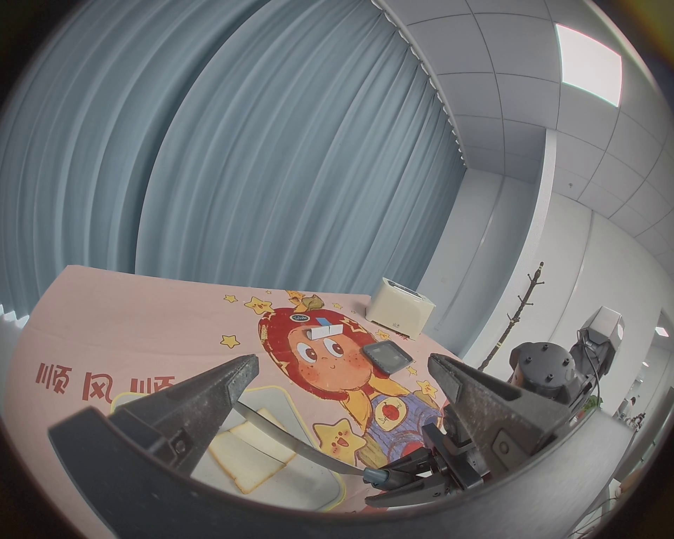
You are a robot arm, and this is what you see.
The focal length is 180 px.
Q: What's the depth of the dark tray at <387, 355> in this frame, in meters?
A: 0.470 m
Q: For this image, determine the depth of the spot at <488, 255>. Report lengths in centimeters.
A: 214.6 cm
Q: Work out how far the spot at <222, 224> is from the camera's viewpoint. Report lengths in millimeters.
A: 837 mm
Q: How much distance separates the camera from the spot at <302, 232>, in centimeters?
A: 116.7 cm
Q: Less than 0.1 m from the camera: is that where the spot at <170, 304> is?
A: nope
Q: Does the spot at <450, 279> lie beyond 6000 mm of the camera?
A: nope
